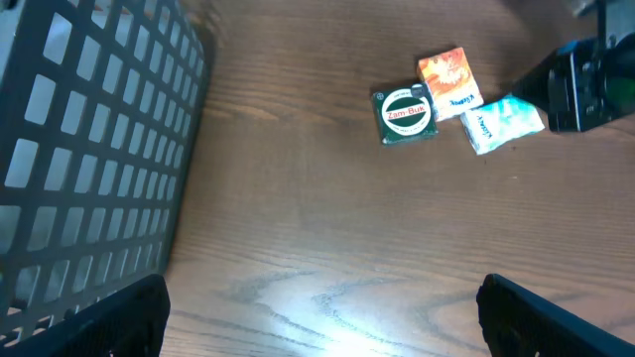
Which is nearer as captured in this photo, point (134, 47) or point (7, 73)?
point (7, 73)

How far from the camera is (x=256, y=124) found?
0.407 metres

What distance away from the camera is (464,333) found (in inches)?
14.24

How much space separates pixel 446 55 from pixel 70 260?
0.404 m

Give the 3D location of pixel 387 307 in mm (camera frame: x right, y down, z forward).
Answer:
(77, 149, 371)

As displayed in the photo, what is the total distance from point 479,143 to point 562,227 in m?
0.139

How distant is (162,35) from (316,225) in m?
0.249

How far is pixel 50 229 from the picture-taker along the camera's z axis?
18.9 cm

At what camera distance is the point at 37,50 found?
0.160m

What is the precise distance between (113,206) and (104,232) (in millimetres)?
20

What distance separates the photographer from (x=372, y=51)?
1.343 feet

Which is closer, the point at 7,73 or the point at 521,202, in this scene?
the point at 7,73

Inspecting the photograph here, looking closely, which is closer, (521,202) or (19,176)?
(19,176)

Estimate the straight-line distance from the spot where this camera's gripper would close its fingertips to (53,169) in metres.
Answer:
0.180

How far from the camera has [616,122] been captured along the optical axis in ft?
1.240

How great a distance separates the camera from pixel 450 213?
0.378 m

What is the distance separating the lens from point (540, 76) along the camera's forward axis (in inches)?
11.43

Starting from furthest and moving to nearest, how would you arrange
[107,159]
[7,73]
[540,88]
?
[540,88], [107,159], [7,73]

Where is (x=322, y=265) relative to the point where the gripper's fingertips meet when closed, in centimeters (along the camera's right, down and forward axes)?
(0.4, 6.8, 28.6)

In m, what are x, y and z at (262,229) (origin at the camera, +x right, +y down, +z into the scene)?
(-0.070, 0.061, 0.391)

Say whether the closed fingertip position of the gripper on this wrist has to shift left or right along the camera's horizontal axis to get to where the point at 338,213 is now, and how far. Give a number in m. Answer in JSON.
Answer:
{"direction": "right", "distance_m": 0.023}

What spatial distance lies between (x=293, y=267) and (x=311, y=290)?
0.034 meters

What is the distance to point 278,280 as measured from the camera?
0.383 meters

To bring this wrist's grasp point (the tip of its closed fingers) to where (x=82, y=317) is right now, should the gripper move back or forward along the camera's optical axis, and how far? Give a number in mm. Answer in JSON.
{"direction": "back", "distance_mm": 25}

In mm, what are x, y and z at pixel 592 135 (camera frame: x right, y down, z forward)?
(323, -52, 378)

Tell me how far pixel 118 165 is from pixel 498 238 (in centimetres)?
39.2

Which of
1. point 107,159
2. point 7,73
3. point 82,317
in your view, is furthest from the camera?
point 107,159
